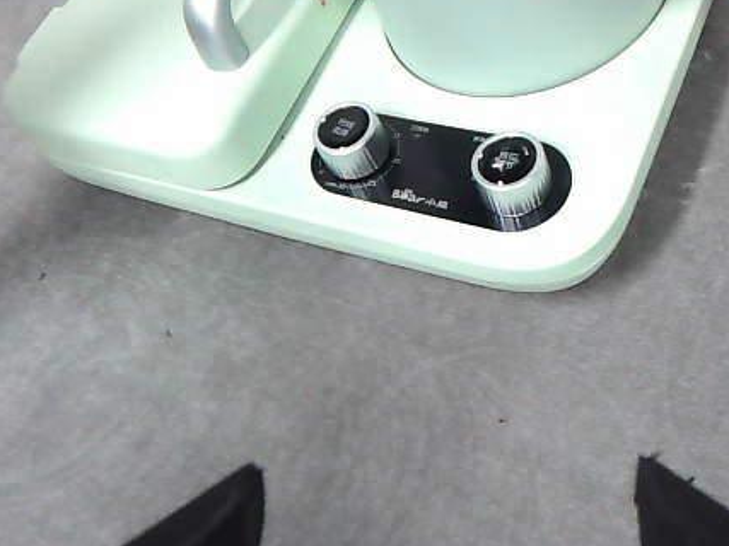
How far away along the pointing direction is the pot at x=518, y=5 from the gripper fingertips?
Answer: About 247mm.
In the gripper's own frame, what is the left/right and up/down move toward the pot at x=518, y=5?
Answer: 30mm right / 71mm up.
